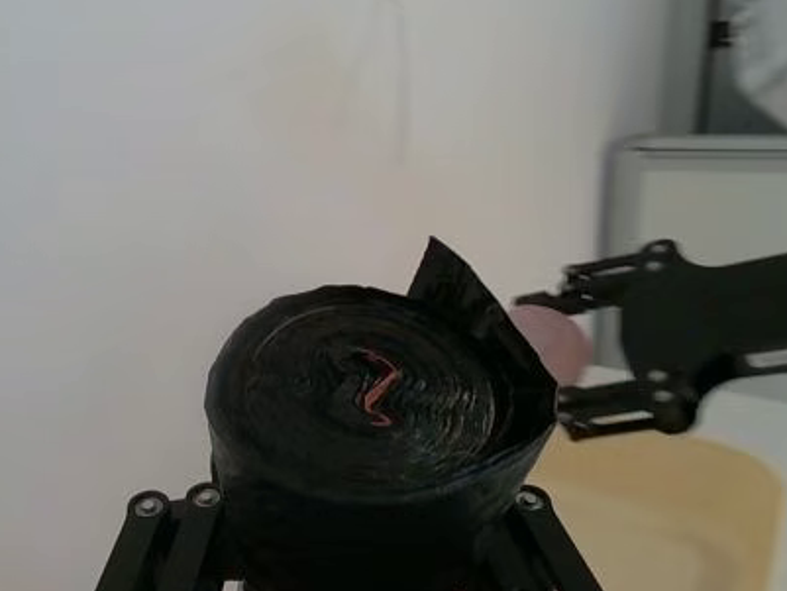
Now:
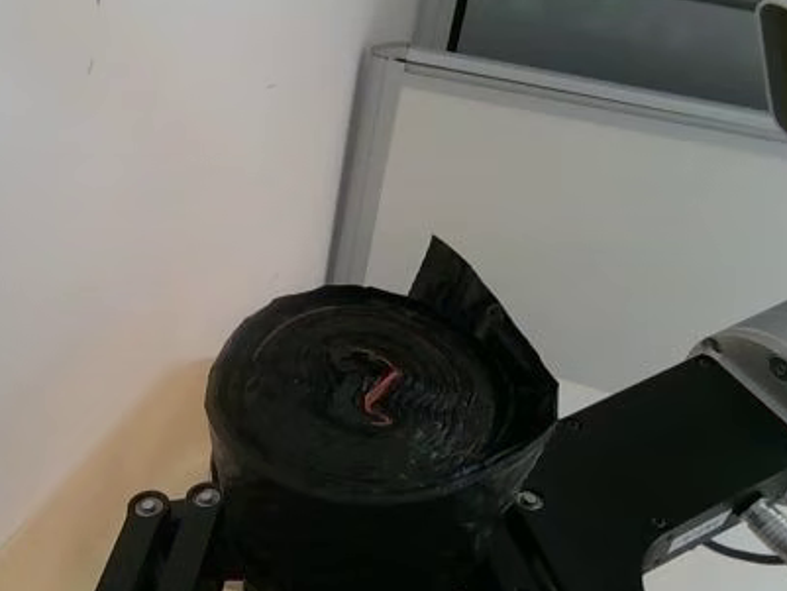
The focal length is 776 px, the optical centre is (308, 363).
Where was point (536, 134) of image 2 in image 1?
[781, 197]
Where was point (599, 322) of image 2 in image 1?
out of view
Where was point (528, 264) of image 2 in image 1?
out of view
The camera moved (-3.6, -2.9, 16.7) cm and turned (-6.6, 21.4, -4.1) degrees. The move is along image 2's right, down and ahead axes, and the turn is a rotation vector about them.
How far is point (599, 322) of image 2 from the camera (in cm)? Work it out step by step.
Match in image 1: out of view, so can't triangulate
Depth ≈ 83.4 cm
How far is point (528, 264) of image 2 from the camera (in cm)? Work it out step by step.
Match in image 1: out of view, so can't triangulate
Depth ≈ 83.5 cm
